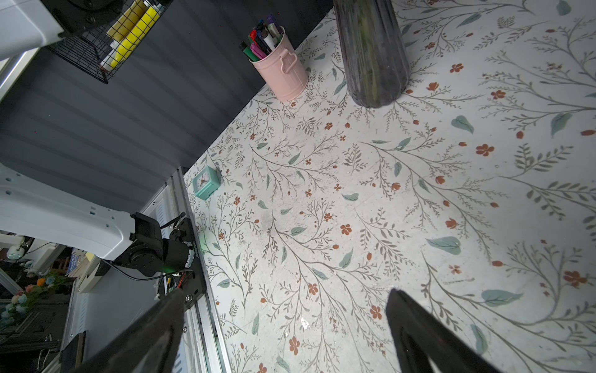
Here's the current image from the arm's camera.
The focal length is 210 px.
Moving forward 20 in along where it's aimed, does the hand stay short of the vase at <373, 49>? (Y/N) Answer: N
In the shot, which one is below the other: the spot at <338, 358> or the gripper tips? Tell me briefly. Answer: In the shot, the spot at <338, 358> is below the gripper tips.
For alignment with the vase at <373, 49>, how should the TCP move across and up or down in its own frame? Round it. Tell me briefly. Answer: Go 0.12 m right and 0.11 m up.
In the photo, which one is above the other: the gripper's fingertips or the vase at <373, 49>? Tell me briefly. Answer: The vase at <373, 49> appears above the gripper's fingertips in the photo.
